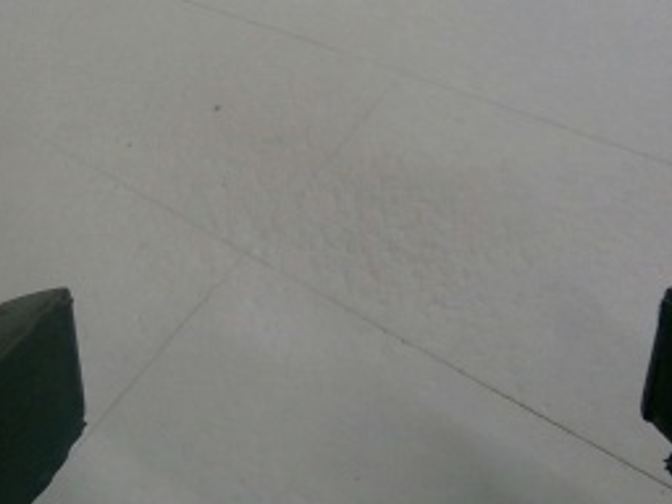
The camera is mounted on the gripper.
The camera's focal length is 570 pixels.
Along the camera's viewing axis, the spot at pixel <85, 116> is 22 cm out.
The spot at pixel <442, 274> appears at a camera distance of 16 cm.
As far as I can tell, the spot at pixel <66, 219> is 19 cm from the camera.
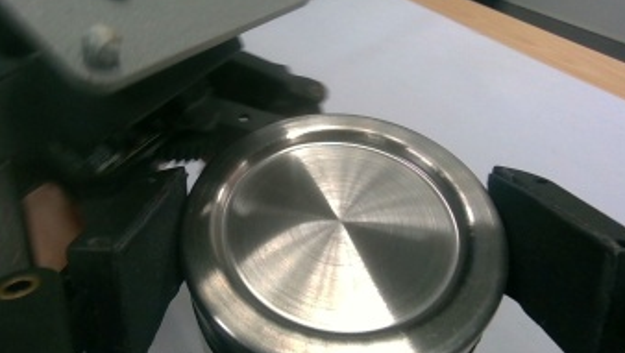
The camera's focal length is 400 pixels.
Along the camera's viewing axis, the spot at pixel <350, 200> is 9 cm out.
The spot at pixel <287, 165> appears at a camera distance of 9 cm.
As far as I can tell, the spot at pixel <331, 34> is 47 cm from the camera.
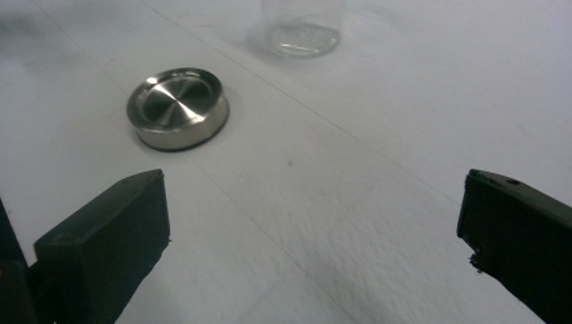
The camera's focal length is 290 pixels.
Along the camera's viewing axis, the spot at pixel <308, 142> is 21 cm out.
The spot at pixel <61, 60> appears at a camera distance of 29 cm.
As far as I can tell, the spot at pixel <212, 255> is 17 cm from the camera.
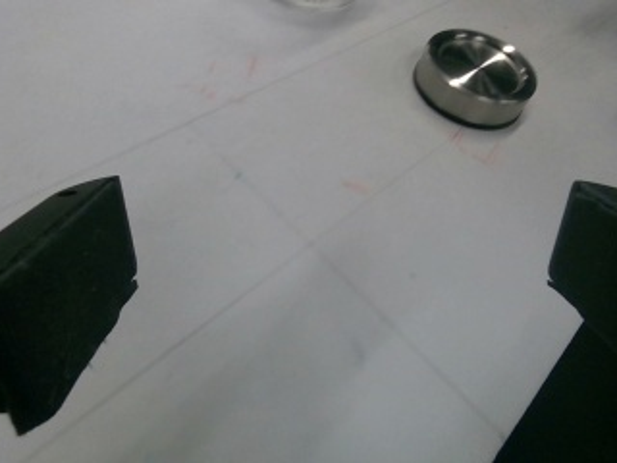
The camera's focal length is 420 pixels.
Along the camera's viewing axis, the spot at pixel <95, 116> is 21 cm out.
The spot at pixel <85, 303> appears at a camera distance of 7 cm.
As far as I can tell, the spot at pixel <209, 188> is 19 cm from the camera.
